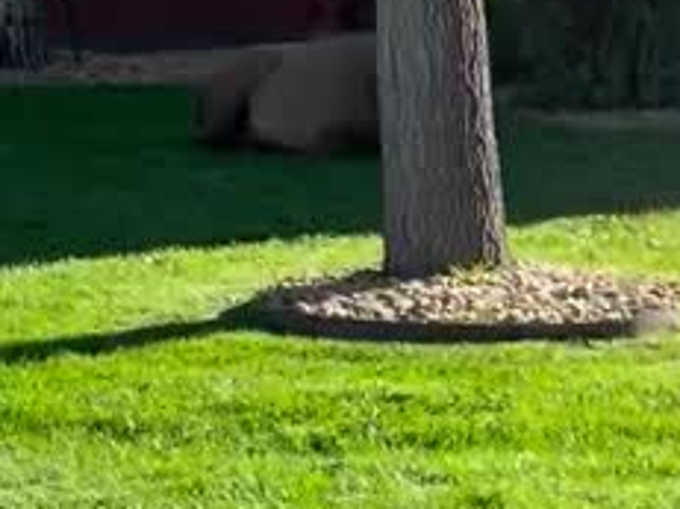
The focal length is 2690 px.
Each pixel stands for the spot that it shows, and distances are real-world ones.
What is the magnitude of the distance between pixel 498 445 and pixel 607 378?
77 centimetres

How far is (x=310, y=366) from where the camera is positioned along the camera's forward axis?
23.0 ft

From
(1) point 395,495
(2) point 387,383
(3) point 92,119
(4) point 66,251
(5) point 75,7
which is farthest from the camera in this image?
(5) point 75,7

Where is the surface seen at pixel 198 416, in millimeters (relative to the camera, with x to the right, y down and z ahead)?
(-338, 387, 6428)

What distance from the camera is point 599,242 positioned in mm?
9169

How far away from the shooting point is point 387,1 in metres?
7.86

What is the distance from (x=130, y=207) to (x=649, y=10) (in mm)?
4076

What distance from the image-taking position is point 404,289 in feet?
25.4

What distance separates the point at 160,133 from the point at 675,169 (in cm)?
277

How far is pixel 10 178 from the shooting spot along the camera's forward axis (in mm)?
11051

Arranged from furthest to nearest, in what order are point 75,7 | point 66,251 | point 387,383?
1. point 75,7
2. point 66,251
3. point 387,383

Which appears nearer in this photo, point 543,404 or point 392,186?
point 543,404

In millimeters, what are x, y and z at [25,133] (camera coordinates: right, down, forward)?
(-1505, -577, 12829)

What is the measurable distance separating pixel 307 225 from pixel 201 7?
9319mm

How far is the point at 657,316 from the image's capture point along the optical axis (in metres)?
7.50

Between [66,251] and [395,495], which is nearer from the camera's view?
[395,495]

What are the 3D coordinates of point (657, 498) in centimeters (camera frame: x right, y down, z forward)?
(66, 51, 563)

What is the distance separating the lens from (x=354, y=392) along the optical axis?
665 centimetres

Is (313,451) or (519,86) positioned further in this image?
(519,86)

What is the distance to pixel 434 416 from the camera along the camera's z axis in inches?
252

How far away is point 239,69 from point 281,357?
5.06 meters

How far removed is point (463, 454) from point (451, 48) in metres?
2.04

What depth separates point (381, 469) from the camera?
592 centimetres
